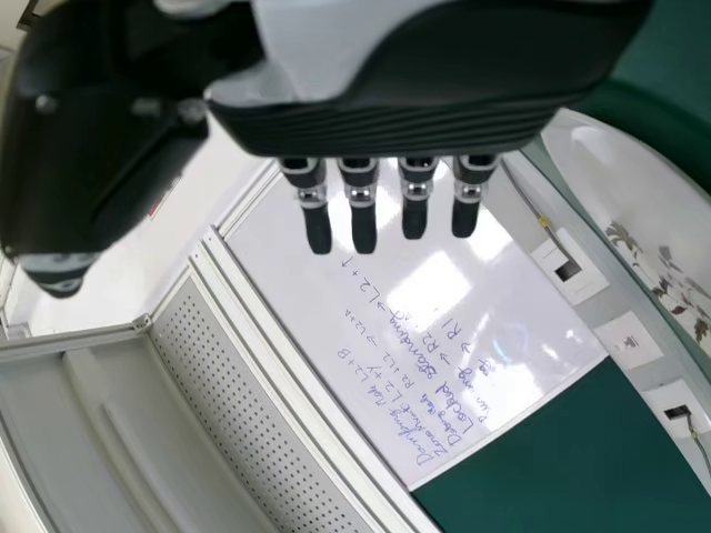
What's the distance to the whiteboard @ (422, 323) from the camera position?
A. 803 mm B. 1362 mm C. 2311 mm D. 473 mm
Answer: A.
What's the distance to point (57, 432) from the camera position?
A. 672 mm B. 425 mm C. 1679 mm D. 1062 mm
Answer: A.
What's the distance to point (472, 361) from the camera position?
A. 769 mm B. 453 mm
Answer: A.
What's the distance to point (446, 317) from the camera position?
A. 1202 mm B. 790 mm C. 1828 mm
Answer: B.
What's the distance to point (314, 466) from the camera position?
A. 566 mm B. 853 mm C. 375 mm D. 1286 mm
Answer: B.
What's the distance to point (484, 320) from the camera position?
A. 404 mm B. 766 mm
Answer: B.
